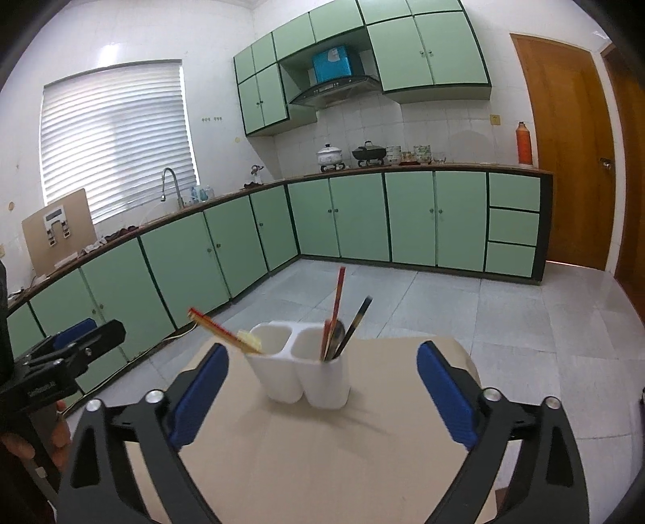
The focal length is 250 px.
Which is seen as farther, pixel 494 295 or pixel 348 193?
pixel 348 193

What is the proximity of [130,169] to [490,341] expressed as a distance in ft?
8.886

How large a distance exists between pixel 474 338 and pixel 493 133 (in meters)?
1.635

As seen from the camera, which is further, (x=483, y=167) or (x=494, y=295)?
(x=494, y=295)

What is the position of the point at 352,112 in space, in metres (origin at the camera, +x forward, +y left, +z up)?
(2.020, -0.284, 1.566)

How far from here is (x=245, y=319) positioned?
1605mm

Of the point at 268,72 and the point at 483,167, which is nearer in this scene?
the point at 483,167

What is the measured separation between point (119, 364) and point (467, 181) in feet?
8.298

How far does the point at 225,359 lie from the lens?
0.362 ft

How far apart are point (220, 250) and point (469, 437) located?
1.811 metres

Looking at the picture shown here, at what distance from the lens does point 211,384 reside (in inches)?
3.73

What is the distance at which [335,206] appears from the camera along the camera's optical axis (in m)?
1.988

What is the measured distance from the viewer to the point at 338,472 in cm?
24.8

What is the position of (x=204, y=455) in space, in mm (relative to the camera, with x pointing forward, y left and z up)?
(278, 186, -285)

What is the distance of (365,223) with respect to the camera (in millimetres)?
1905

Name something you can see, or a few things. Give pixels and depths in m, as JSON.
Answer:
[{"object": "table", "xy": [331, 443], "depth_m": 0.292}]

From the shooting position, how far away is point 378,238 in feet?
6.232

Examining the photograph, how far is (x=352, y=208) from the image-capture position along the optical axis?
190.7 centimetres
